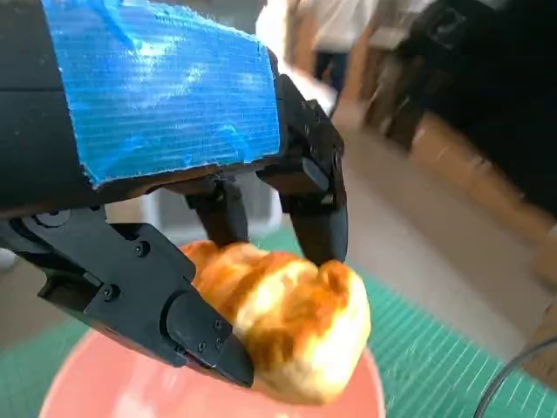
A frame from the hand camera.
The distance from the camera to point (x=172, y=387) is 9.7 inches.
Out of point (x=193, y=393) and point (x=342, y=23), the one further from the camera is point (x=342, y=23).
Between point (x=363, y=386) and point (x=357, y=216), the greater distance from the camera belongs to point (x=357, y=216).
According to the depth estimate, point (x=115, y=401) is 8.5 inches from the camera.
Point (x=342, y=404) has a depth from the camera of 8.9 inches.
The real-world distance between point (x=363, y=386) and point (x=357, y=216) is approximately 63.3 inches.
